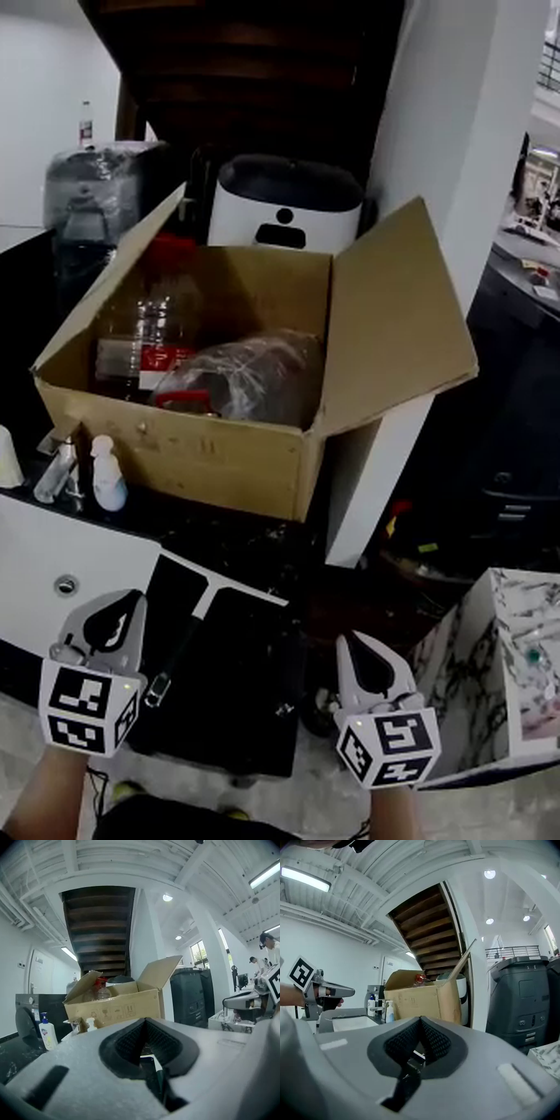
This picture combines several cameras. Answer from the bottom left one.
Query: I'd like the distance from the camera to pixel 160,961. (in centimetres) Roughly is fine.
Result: About 70 cm
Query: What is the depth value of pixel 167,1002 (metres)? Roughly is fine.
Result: About 0.71 m
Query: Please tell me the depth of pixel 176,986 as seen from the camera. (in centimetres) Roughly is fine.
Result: About 91 cm
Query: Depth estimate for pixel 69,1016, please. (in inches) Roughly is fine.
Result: About 13 in
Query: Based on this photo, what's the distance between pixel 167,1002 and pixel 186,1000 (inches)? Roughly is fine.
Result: About 12 in
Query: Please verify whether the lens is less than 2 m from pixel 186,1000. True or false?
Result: True
